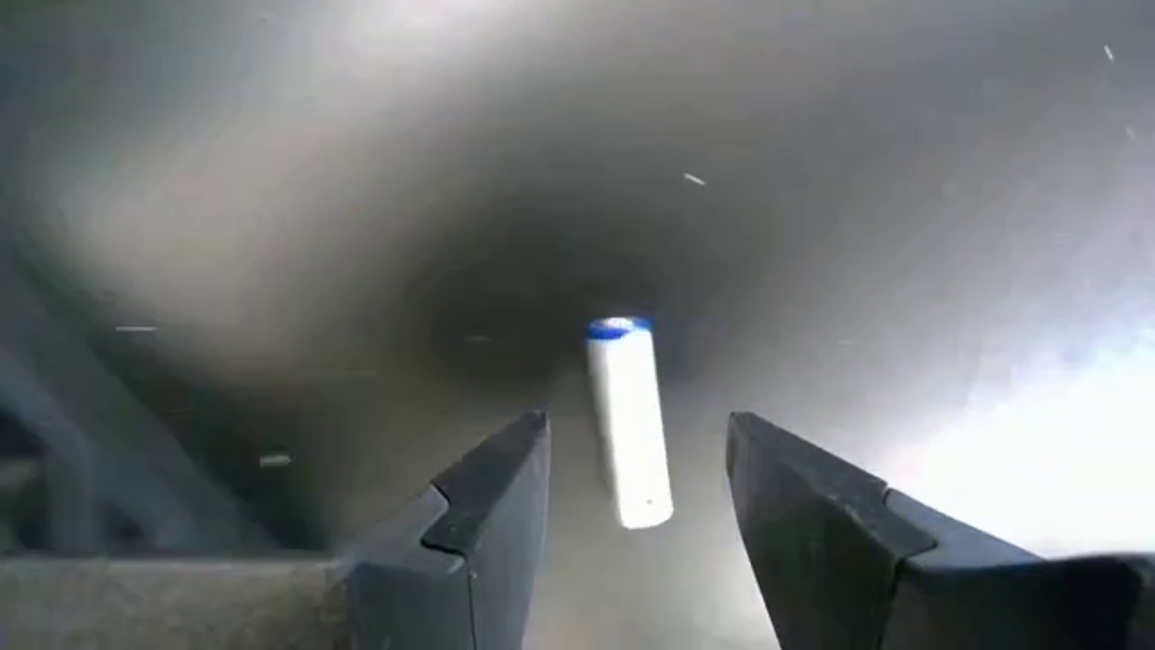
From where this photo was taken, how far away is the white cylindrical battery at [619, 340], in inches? Maybe 4.7 in.
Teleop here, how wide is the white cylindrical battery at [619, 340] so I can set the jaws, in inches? I'd say 0.5 in.
